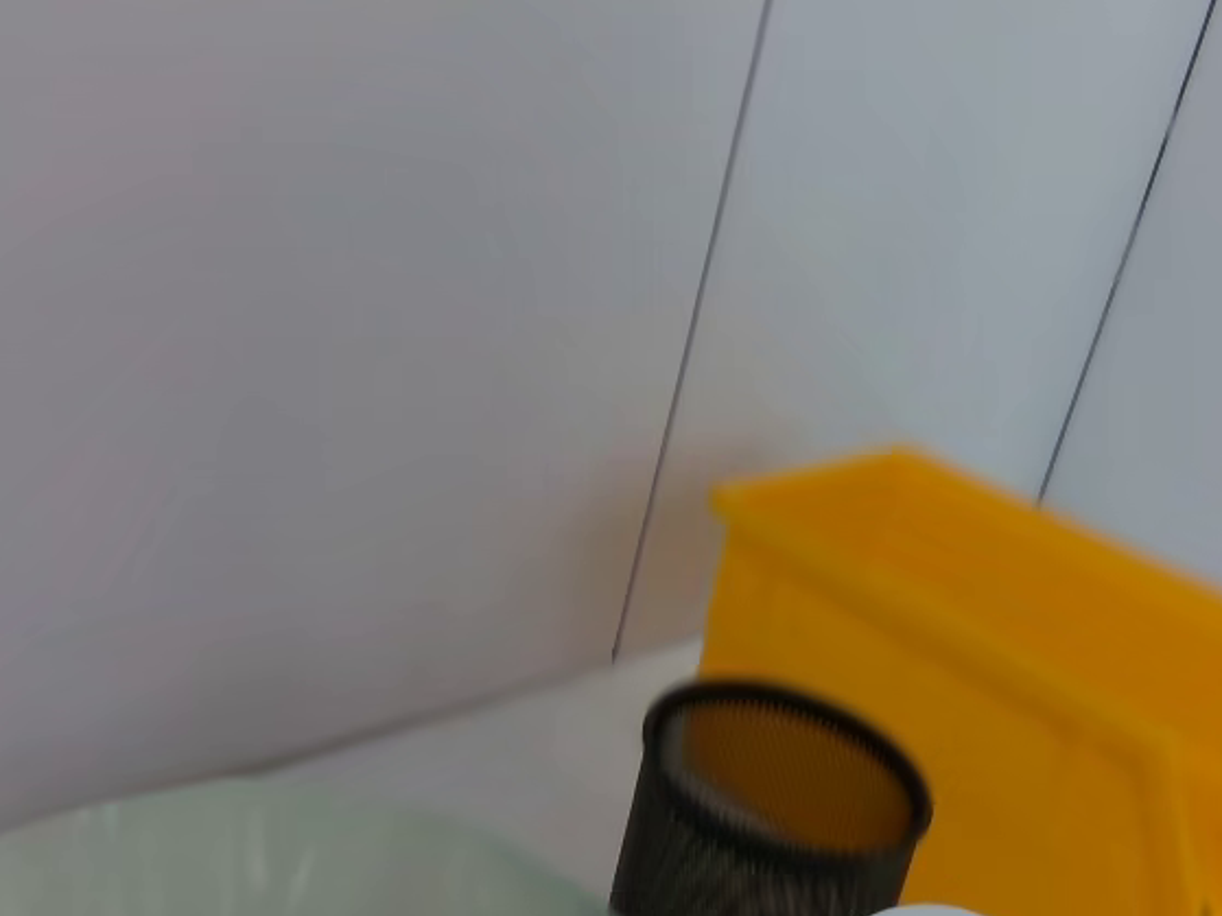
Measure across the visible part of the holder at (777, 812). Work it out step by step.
True size ≈ 7.6 cm
Edge pixels: (634, 799), (912, 855)
Apparent size = sqrt((912 - 634)^2 + (855 - 799)^2) = 284 px
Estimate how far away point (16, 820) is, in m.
0.432
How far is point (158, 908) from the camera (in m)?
0.360
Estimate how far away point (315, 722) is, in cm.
50.3
